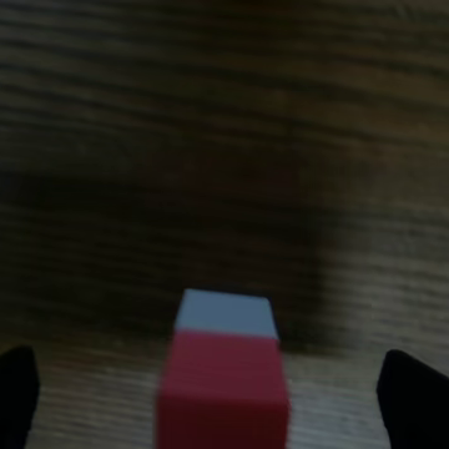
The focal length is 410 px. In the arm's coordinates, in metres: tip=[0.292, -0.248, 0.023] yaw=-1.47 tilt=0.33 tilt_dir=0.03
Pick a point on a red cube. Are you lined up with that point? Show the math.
Red cube: at (223, 397)
Going straight down, the gripper lands at: (204, 375)
Offset right in the picture ≈ 0.005 m
Offset up in the picture ≈ 0.009 m (measured parallel to the ground, though from here the point appears below the landing spot)
Picture right, in the arm's axes = (cos(yaw), sin(yaw)) = (cos(-1.47), sin(-1.47)) = (0.101, -0.995)
Picture up, in the arm's axes = (-sin(yaw), cos(yaw)) = (0.995, 0.101)
Move = offset right · picture right + offset up · picture up = 0.005 · (0.101, -0.995) + 0.009 · (0.995, 0.101) = (0.009, -0.004) m
New position = tip + move = (0.292, -0.248) + (0.009, -0.004) = (0.301, -0.252) m
Length of the move = √(0.009² + (-0.004)²) = 0.010 m
Lined up (within 0.02 m)? 0.010 < 0.02, so yes
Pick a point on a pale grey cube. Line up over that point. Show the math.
Pale grey cube: at (227, 314)
Going straight down, the gripper lands at: (204, 375)
Offset right in the picture ≈ 0.006 m
Offset up in the picture ≈ 0.009 m
Picture right, in the arm's axes = (cos(yaw), sin(yaw)) = (cos(-1.47), sin(-1.47)) = (0.101, -0.995)
Picture up, in the arm's axes = (-sin(yaw), cos(yaw)) = (0.995, 0.101)
Move = offset right · picture right + offset up · picture up = 0.006 · (0.101, -0.995) + 0.009 · (0.995, 0.101) = (0.010, -0.005) m
New position = tip + move = (0.292, -0.248) + (0.010, -0.005) = (0.302, -0.253) m
Length of the move = √(0.010² + (-0.005)²) = 0.011 m
Lined up before moving (within 0.02 m)? 0.011 < 0.02, so yes
